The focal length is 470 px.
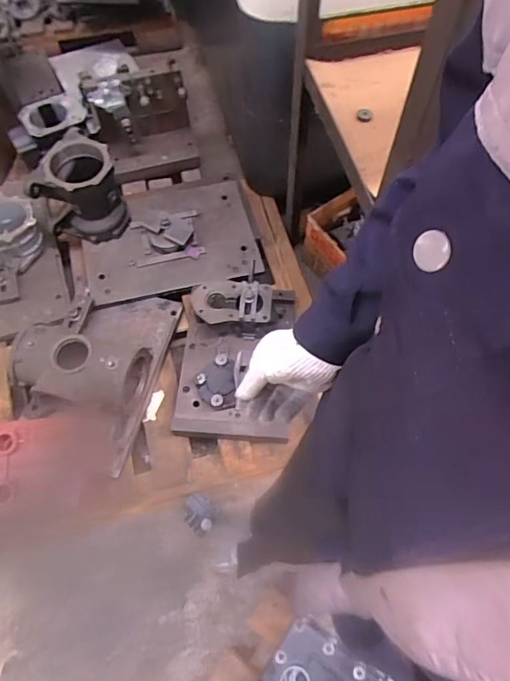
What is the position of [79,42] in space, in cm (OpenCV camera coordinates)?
(-85.4, -144.7, 226.5)

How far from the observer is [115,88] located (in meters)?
1.570

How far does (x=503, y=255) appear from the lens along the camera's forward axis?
14.3 cm

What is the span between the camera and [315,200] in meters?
1.455

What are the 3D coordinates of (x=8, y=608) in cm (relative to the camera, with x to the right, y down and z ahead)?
(-57.9, 63.1, 109.6)

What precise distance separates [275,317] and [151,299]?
366 mm

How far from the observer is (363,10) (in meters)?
1.137

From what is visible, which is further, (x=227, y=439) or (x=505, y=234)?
(x=227, y=439)

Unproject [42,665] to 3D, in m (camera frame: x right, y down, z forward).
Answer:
(-0.481, 0.736, 1.056)

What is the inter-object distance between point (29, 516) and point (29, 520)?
0.47 inches

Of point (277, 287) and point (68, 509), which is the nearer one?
point (68, 509)

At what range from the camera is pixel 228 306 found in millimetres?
1230

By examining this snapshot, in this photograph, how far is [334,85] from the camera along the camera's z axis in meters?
1.021

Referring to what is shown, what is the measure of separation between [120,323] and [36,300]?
0.891 ft

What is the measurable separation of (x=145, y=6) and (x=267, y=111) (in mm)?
1577

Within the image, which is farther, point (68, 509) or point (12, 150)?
point (12, 150)

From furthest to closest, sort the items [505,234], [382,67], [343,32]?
[343,32], [382,67], [505,234]

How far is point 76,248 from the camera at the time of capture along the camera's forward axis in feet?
4.875

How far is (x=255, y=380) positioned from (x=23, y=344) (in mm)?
788

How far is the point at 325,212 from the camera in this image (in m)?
1.441

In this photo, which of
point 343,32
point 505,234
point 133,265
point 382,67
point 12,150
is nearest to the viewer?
point 505,234

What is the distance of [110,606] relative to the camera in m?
1.104

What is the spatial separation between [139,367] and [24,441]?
0.313 metres
